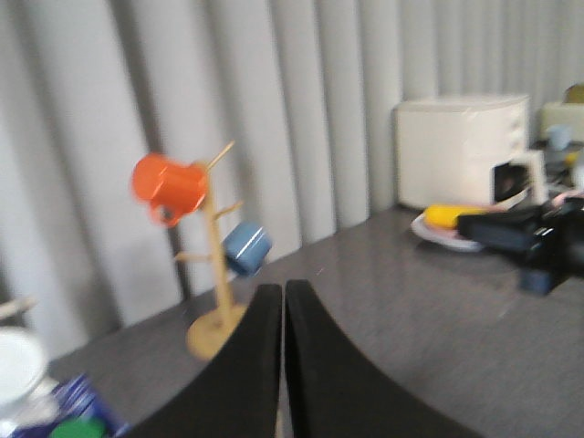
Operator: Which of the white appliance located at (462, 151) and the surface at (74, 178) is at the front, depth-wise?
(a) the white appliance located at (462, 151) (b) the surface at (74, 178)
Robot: (b)
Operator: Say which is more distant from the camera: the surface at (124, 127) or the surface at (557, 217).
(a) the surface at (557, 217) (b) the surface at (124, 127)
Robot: (b)
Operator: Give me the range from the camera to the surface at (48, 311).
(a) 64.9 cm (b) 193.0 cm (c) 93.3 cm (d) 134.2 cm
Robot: (a)
